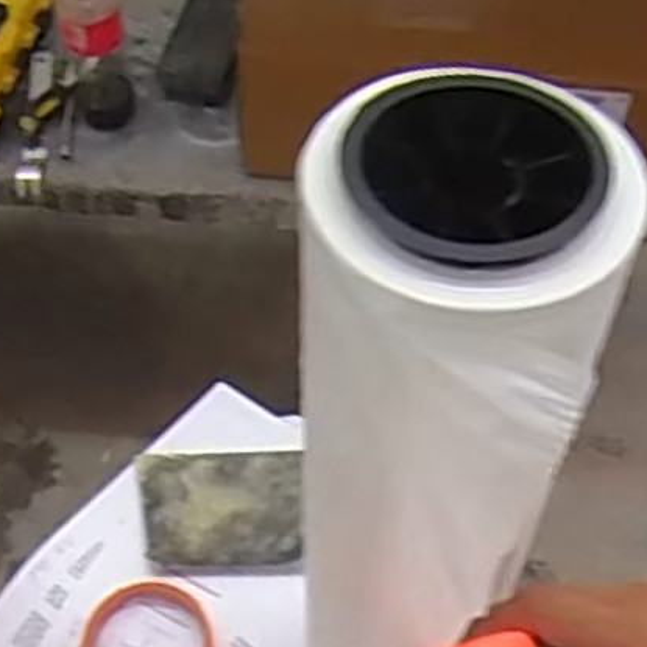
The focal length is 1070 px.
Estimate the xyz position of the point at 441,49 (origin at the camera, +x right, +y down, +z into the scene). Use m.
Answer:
(0.092, -0.215, 0.846)

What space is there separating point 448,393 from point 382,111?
0.327 ft

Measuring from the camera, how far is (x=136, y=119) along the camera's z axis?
105.0cm

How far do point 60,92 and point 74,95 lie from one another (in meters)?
0.015

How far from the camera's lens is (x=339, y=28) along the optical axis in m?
0.836

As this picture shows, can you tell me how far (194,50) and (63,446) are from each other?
0.528 metres

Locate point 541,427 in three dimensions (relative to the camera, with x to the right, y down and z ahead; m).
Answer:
(0.067, 0.032, 0.337)

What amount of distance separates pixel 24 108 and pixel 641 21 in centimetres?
56.9

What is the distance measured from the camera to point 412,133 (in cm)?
36.4

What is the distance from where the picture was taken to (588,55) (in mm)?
832

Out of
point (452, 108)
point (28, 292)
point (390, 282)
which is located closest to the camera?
point (390, 282)

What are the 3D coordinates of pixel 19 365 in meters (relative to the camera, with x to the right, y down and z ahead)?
(-0.399, 0.055, 1.379)

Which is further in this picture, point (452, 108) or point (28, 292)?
point (28, 292)

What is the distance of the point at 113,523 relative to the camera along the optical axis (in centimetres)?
78.0

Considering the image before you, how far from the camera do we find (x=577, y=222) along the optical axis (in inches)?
13.01

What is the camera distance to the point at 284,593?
0.745 metres

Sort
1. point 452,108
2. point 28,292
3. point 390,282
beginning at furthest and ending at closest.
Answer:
1. point 28,292
2. point 452,108
3. point 390,282

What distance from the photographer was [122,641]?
0.721 metres

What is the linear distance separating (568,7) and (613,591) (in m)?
0.486

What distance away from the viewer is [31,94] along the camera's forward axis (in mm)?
1063

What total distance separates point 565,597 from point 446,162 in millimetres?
198
